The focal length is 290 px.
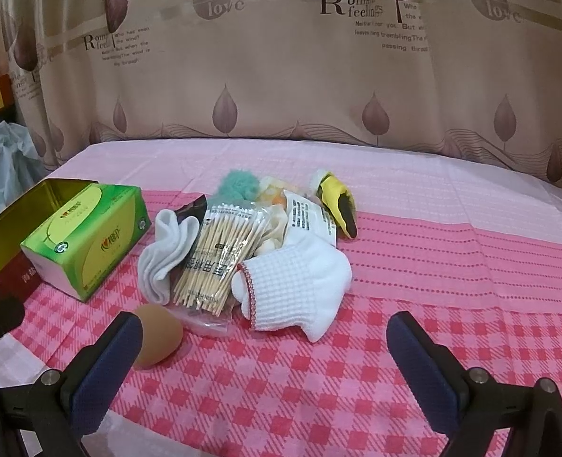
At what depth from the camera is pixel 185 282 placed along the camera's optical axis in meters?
0.238

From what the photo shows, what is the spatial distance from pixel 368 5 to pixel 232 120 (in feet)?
1.094

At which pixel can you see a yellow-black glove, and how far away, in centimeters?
(338,202), 30.1 centimeters

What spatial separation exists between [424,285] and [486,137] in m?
0.379

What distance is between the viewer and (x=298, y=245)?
236mm

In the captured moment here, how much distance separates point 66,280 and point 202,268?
14.3 cm

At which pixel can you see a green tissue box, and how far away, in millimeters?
[92, 239], 244 millimeters

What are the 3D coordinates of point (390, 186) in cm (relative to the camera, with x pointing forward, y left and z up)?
(39.8, -15.8, 6.0)

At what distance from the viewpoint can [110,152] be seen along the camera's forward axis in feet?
1.903

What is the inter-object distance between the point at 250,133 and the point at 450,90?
1.257 ft

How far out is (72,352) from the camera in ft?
0.640

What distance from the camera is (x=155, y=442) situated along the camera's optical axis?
0.481 ft

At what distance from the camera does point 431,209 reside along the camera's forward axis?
1.154ft

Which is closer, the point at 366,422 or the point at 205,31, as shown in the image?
the point at 366,422

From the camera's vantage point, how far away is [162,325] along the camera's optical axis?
0.650 ft

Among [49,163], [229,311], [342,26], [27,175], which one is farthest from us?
[27,175]

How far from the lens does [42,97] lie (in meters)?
0.538

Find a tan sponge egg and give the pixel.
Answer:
[157,334]

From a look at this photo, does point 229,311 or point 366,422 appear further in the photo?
point 229,311

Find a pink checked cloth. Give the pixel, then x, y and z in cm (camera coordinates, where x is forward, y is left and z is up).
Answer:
(456, 334), at (20.6, -15.2, -9.0)

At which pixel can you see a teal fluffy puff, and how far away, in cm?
[238, 185], 30.5 cm

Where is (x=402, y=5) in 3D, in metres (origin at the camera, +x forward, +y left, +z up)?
(0.291, -0.174, 0.309)

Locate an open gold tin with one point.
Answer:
[6,225]
